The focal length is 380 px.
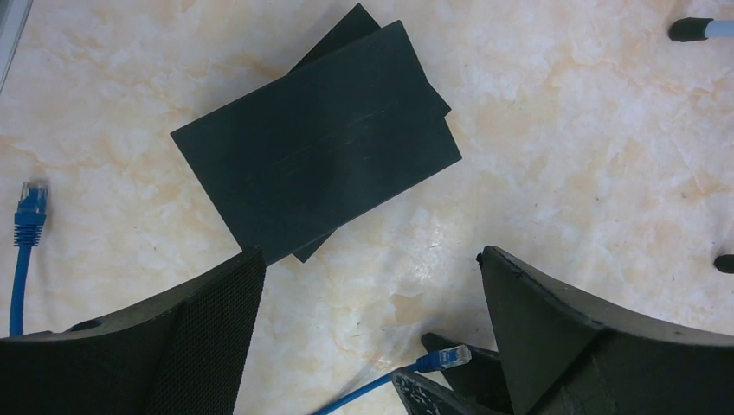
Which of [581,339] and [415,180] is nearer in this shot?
[581,339]

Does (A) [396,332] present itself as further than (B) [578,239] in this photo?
No

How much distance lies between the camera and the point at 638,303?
372mm

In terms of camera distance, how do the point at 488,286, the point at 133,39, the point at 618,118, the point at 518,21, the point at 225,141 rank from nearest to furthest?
the point at 488,286 → the point at 225,141 → the point at 133,39 → the point at 518,21 → the point at 618,118

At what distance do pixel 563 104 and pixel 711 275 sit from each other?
254 mm

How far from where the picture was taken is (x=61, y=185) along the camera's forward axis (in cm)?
25.5

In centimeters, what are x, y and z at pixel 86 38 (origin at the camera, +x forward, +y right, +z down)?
(24.7, -19.2, -11.3)

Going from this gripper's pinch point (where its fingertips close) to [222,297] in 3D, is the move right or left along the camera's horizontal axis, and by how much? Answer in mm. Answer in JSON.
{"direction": "left", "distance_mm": 43}

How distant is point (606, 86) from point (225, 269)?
35.6cm

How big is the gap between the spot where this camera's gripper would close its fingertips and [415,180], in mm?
115

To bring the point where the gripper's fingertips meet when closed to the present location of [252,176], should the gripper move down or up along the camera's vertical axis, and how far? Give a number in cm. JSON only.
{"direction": "up", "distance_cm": 3.8}

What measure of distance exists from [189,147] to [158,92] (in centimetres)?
7.1

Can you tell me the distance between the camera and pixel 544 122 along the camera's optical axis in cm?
32.3

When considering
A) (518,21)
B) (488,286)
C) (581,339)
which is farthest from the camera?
(518,21)

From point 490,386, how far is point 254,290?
24.2 cm

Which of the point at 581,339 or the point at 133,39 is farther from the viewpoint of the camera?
the point at 133,39

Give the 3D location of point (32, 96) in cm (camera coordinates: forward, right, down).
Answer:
(24.5, -22.5, -7.4)

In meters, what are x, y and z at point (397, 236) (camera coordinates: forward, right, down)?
(0.310, 0.020, 0.024)

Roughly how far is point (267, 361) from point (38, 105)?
0.24 m

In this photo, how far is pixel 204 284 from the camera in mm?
101

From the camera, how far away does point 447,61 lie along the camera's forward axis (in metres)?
0.30

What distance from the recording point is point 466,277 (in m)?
0.33

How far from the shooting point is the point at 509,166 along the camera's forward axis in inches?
12.67

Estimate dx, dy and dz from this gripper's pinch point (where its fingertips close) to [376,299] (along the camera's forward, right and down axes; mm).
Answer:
(165, 2, 58)

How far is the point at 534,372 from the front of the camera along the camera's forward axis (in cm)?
10.1

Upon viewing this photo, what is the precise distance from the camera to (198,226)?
0.909 feet

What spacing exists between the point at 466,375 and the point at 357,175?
193 mm
